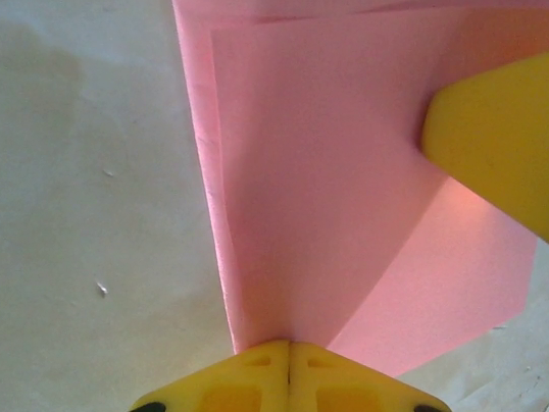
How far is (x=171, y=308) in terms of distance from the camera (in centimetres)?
7.7

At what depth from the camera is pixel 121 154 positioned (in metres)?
0.07

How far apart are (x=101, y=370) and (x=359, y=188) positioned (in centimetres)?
6.3

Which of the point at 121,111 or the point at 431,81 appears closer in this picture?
the point at 121,111

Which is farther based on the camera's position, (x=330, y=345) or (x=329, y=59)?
(x=330, y=345)

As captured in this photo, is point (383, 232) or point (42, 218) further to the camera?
point (383, 232)

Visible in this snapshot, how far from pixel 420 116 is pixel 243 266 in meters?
0.05

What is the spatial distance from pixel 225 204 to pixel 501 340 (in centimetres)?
11.2

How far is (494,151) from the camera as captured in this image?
0.07 m

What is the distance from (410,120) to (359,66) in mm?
18

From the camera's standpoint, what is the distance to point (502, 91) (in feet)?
0.23

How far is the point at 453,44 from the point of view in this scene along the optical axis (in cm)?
8.4

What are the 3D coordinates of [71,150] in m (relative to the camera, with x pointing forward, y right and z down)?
(0.062, -0.031, -0.008)

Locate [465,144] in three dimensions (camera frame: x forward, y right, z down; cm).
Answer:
(7.6, 3.7, -1.2)

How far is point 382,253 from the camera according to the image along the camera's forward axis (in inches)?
3.74

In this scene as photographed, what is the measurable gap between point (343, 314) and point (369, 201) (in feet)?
0.09

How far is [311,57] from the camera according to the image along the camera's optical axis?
72 millimetres

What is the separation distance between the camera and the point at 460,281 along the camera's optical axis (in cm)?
11.1

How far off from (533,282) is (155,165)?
0.12 m

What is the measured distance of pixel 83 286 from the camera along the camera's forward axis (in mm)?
69

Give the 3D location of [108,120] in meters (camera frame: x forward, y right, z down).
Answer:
(0.063, -0.025, -0.013)
